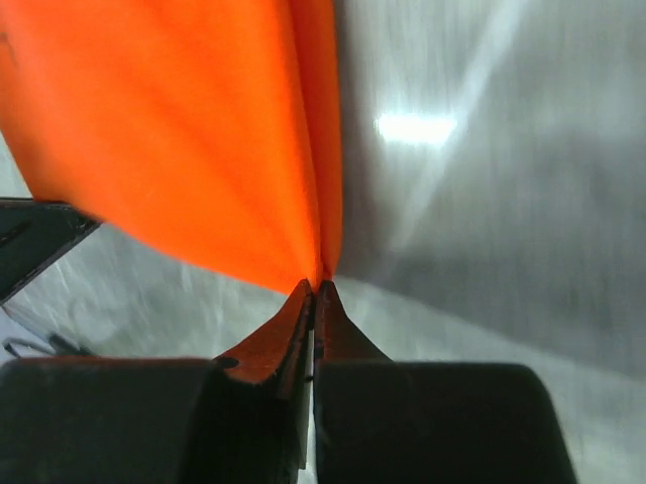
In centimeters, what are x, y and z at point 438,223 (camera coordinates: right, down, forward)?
(3.3, -0.5, 12.1)

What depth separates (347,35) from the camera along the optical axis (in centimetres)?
10.6

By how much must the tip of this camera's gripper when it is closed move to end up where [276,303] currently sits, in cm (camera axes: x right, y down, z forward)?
(-2.2, 1.3, 4.7)

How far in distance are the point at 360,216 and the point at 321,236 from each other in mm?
15

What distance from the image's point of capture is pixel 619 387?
0.117 meters

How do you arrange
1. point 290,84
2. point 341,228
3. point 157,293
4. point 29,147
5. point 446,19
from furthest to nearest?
point 157,293 > point 29,147 > point 341,228 > point 290,84 > point 446,19

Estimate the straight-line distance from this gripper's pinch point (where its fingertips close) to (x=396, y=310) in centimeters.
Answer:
3.1

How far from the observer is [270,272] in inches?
6.44

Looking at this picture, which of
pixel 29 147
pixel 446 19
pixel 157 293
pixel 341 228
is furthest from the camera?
pixel 157 293

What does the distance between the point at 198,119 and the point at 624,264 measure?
0.451 feet

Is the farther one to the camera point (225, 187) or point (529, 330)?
point (225, 187)

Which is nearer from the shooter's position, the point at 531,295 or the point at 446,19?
the point at 446,19

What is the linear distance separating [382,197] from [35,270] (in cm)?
20.4

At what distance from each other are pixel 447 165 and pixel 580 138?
0.032 m

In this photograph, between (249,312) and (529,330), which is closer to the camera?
(529,330)

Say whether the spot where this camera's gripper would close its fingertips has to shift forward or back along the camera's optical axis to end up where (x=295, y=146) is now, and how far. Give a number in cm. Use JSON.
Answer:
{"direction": "back", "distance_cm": 2.8}

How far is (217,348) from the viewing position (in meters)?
0.267

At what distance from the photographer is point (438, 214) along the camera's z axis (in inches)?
4.70

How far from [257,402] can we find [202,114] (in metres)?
0.118

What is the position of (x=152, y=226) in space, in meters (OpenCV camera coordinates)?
(-0.085, -0.007, 0.189)

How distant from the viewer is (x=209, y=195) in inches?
6.26

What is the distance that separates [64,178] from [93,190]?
0.023 metres

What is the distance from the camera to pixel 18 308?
0.604m

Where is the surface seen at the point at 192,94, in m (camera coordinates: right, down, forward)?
(-0.048, -0.050, 0.136)

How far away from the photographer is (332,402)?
1.25 inches

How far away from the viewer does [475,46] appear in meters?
0.092

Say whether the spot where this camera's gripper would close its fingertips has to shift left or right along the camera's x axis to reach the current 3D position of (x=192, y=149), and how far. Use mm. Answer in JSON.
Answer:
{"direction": "left", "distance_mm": 48}
